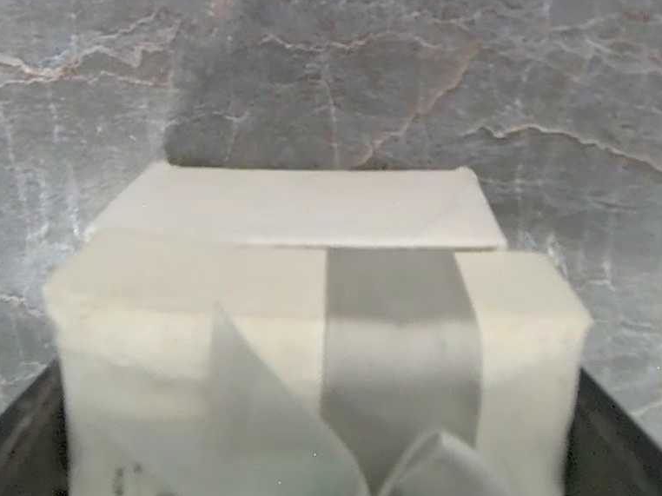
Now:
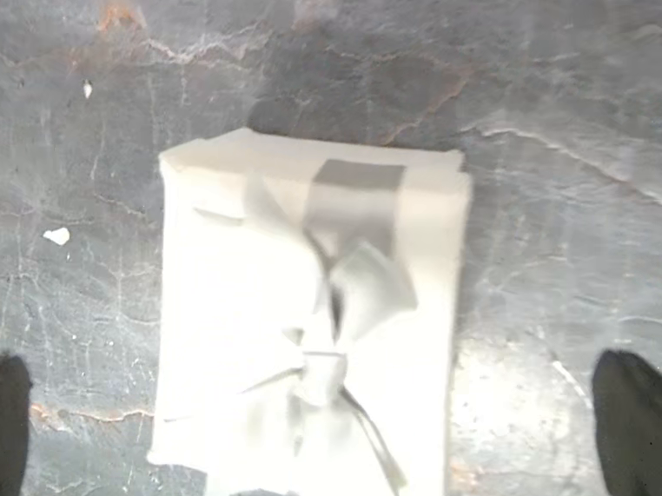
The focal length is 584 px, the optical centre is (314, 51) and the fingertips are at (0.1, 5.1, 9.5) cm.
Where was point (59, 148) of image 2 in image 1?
out of view
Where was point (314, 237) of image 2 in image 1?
[345, 430]
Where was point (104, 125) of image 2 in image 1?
out of view
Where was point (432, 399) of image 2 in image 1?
out of view
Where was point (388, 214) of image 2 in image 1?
[467, 366]
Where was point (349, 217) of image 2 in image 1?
[400, 381]
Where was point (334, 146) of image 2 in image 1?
[296, 186]
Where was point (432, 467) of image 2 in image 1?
out of view
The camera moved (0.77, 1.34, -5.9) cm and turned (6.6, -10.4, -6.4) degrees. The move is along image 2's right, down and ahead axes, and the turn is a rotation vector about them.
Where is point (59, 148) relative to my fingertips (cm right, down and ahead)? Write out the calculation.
In image 1: out of view, so can't triangulate
Depth by eye ≈ 22.1 cm
Right of the camera ≈ -9.7 cm
Down from the camera ≈ 3.4 cm
From the fingertips = (right, down, depth) − fingertips = (-9.7, 3.4, 22.1) − (0.1, 5.1, 9.5) = (-9.8, -1.7, 12.6) cm
Between the fingers? no
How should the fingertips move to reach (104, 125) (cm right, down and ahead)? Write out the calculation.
In image 1: out of view, so can't triangulate
Depth by eye ≈ 21.4 cm
Right of the camera ≈ -7.7 cm
Down from the camera ≈ 2.5 cm
From the fingertips = (right, down, depth) − fingertips = (-7.7, 2.5, 21.4) − (0.1, 5.1, 9.5) = (-7.8, -2.6, 11.9) cm
Between the fingers? no
